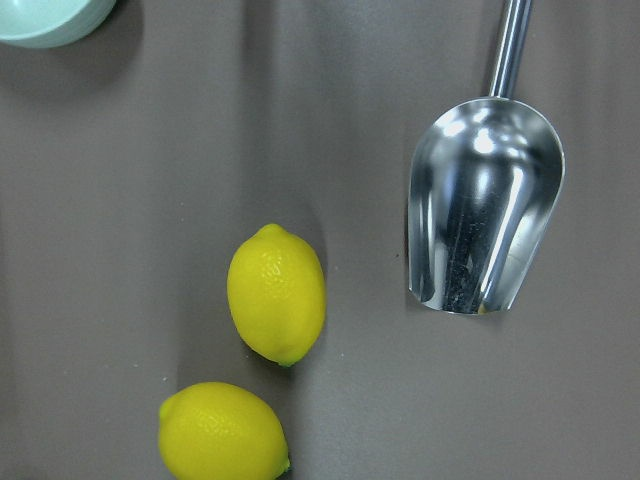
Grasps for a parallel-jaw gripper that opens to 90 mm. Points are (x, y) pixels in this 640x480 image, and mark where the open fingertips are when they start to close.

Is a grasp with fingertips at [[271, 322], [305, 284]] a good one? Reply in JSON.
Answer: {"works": false, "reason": "too_narrow"}

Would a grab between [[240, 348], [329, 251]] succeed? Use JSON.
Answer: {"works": true}

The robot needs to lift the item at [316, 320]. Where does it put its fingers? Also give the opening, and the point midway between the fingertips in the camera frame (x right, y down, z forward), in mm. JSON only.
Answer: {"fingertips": [[222, 261], [327, 339]], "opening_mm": 88, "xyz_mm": [-31, 41, 310]}

